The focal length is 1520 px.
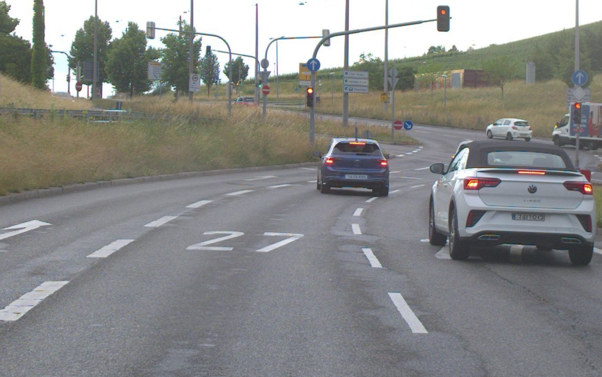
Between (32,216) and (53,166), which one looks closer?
(32,216)

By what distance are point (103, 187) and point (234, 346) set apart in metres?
25.1

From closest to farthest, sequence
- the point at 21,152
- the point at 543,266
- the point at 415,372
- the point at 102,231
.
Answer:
the point at 415,372
the point at 543,266
the point at 102,231
the point at 21,152

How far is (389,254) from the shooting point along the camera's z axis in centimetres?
2021

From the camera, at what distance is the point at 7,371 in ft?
31.4

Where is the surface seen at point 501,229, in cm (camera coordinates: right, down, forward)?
(240, 49, 1833)

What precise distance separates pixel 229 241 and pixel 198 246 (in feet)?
3.33

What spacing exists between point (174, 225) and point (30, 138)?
14211 millimetres

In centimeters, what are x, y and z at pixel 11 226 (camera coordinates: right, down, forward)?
(-442, 57, 2318)

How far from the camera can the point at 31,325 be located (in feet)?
38.7

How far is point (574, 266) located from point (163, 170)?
1000 inches

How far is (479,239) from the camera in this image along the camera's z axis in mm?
18484

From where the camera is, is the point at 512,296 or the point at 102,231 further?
the point at 102,231

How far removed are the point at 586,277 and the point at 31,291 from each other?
7146mm

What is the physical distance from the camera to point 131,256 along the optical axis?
1860 cm

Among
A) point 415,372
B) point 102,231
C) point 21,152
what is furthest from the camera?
point 21,152

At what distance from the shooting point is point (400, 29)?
6315 cm

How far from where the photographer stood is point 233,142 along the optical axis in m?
53.4

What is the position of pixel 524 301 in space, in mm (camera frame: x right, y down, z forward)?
(2162, 1089, 14838)

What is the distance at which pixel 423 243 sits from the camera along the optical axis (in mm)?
22888

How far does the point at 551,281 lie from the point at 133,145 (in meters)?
26.8

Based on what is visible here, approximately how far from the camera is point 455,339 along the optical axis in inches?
464

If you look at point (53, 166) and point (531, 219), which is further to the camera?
point (53, 166)
